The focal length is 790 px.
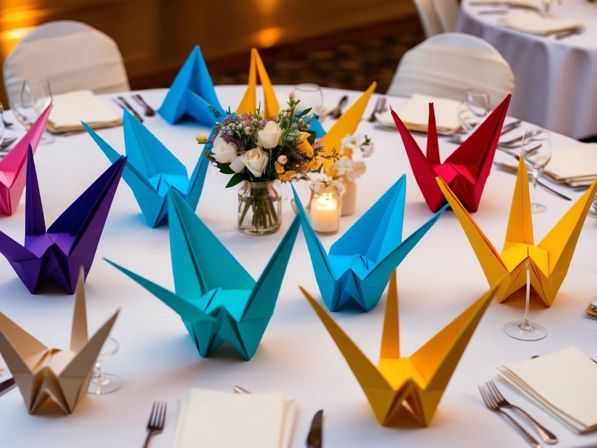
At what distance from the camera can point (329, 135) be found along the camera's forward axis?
2.39 metres

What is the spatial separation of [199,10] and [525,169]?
15.6 feet

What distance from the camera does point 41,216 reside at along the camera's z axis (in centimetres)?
185

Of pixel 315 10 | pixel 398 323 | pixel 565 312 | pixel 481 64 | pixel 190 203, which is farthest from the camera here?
pixel 315 10

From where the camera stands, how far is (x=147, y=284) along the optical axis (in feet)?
4.53

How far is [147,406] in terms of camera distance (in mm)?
1405

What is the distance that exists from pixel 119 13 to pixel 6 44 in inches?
37.6

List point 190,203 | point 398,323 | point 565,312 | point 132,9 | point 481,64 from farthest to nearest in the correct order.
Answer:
point 132,9 → point 481,64 → point 190,203 → point 565,312 → point 398,323

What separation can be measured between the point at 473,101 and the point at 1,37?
3.54m

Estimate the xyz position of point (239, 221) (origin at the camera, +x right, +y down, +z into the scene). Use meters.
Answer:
(-0.15, -0.01, 2.07)

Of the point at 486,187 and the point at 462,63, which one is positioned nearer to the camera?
the point at 486,187

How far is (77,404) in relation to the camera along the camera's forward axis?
1.39 m

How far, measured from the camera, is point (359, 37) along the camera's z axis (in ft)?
25.5

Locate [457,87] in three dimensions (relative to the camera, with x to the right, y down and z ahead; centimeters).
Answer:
(69, -59, 346)

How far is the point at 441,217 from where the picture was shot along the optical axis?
2.23 metres

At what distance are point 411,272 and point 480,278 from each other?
6.4 inches

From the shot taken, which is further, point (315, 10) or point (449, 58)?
point (315, 10)

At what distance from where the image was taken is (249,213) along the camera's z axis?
6.73 ft

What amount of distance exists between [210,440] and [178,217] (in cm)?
49

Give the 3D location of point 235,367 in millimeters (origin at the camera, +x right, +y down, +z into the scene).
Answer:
(-123, 279, 1534)

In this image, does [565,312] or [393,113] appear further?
[393,113]

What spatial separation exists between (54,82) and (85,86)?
0.16 m

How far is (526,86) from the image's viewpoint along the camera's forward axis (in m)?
4.29
